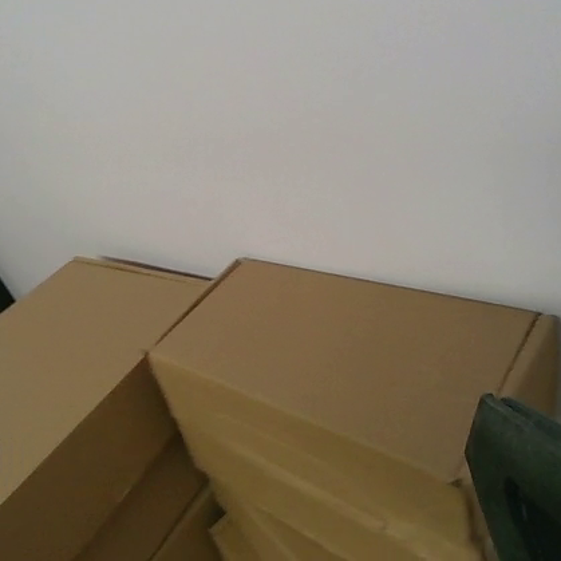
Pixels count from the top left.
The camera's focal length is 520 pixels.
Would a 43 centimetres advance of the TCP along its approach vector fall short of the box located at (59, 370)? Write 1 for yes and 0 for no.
0
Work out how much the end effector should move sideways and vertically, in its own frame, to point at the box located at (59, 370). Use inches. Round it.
left by 4, down by 6
